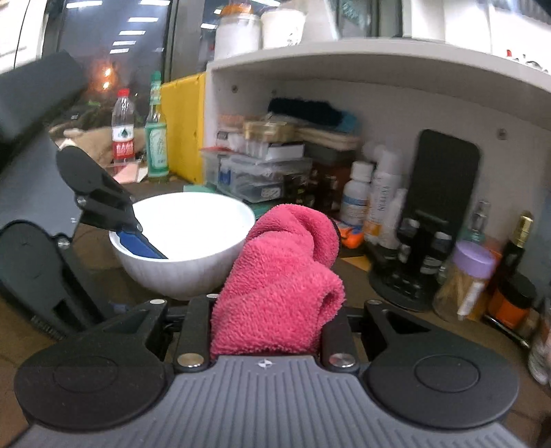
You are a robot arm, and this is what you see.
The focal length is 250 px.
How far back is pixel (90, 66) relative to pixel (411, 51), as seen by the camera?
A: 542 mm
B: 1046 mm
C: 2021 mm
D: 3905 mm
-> A
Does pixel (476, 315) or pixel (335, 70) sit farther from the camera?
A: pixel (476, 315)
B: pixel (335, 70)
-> B
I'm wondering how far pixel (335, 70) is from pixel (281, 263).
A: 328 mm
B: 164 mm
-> A
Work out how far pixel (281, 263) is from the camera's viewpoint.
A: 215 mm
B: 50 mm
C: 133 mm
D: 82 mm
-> D
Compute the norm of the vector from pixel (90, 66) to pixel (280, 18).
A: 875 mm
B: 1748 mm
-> A
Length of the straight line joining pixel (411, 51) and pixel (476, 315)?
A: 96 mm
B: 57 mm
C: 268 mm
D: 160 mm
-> C
